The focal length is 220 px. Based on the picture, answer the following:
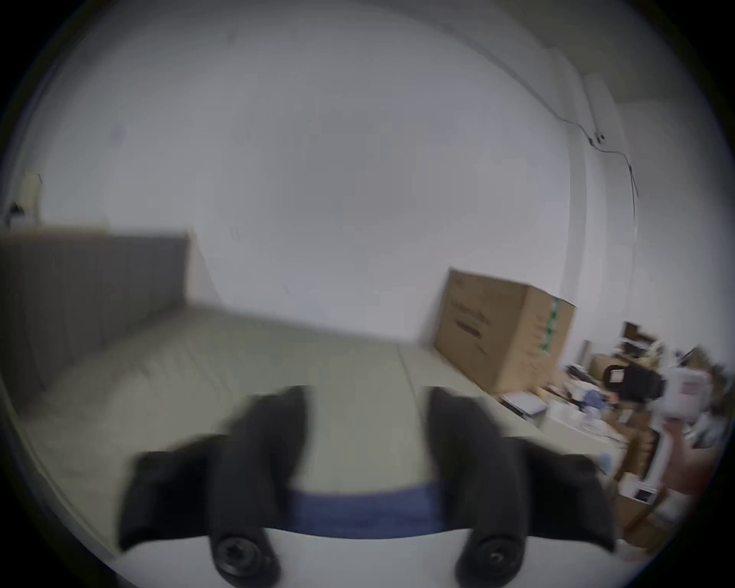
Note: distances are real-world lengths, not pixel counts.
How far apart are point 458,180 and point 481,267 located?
600 mm

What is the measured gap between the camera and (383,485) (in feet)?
1.071

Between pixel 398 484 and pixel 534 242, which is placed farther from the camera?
pixel 534 242

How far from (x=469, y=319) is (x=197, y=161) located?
5.749 feet

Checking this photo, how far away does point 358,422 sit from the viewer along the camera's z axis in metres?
0.526

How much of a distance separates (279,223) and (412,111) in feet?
3.560

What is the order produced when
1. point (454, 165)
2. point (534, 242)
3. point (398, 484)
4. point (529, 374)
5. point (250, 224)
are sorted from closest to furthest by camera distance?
point (398, 484) → point (529, 374) → point (250, 224) → point (454, 165) → point (534, 242)

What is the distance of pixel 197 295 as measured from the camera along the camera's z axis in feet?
3.211

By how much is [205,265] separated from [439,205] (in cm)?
139.3

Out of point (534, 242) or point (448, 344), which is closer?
point (448, 344)

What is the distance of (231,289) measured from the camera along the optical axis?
3.373 ft

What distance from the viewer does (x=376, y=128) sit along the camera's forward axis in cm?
102.4

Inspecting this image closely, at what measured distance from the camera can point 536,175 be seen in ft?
4.336

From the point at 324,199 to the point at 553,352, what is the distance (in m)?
1.449

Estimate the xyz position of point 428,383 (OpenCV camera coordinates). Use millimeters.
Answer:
(255, 374, 852)

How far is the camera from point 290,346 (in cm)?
88.8

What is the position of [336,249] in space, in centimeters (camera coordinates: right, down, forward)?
(-16.6, -24.4, 112.8)

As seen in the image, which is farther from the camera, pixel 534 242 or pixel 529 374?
pixel 534 242

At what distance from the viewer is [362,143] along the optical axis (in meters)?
1.031

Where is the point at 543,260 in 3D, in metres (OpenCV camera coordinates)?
(1.534, -0.306, 1.490)

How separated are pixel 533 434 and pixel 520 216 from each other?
1517mm

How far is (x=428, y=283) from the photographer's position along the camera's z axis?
4.227 feet

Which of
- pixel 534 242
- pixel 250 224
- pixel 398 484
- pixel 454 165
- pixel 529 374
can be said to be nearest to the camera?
pixel 398 484
